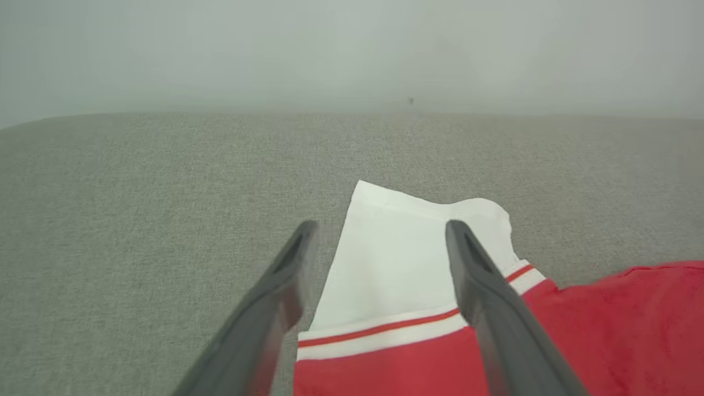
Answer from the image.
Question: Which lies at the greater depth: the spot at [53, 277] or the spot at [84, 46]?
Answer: The spot at [84, 46]

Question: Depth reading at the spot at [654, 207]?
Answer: 26.5 centimetres

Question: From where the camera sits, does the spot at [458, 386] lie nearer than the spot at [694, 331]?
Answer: Yes

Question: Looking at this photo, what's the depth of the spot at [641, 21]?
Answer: 42.2 centimetres

